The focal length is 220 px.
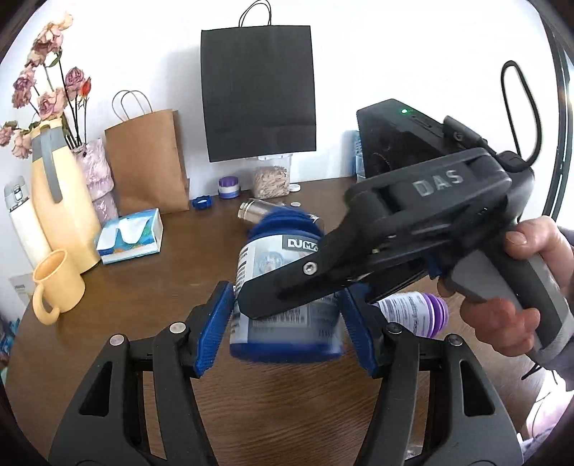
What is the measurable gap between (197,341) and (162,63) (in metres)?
0.63

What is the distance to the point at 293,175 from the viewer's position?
673mm

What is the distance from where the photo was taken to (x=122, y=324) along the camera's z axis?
0.730 ft

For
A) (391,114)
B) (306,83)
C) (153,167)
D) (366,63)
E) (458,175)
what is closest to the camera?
(458,175)

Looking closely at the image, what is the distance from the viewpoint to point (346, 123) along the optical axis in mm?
638

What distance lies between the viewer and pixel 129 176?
1.481 ft

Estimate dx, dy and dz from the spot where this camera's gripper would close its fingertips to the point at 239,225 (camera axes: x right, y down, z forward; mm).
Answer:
(-95, -41, 324)

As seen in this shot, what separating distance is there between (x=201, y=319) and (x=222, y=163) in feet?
1.83

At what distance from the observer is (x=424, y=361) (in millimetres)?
60

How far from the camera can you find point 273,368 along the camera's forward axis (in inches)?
7.67

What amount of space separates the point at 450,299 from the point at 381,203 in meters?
0.31

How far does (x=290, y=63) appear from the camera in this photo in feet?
1.27

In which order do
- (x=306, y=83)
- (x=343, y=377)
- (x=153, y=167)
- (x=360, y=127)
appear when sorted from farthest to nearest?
(x=153, y=167)
(x=306, y=83)
(x=343, y=377)
(x=360, y=127)

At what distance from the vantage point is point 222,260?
0.35 metres

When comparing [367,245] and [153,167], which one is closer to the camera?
[367,245]

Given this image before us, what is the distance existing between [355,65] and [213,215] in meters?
0.63

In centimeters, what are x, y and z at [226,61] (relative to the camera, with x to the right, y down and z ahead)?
(-12.4, -35.3, 36.0)

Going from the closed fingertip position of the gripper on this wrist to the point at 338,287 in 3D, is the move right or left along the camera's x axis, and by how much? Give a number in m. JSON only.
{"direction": "right", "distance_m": 0.022}

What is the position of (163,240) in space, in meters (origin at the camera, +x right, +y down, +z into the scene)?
(-0.249, 0.025, 0.406)

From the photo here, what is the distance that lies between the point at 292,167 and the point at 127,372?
25.91 inches

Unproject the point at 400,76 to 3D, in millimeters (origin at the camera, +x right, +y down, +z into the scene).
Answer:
(434, -571, 598)

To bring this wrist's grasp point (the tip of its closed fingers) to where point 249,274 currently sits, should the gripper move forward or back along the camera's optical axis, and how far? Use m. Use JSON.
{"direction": "back", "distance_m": 0.018}

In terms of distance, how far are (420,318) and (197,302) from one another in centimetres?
27.3

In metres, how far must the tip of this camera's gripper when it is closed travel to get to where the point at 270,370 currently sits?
0.13

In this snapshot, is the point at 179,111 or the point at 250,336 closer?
the point at 250,336

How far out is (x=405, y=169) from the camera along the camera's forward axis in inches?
2.57

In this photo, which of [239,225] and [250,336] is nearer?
[250,336]
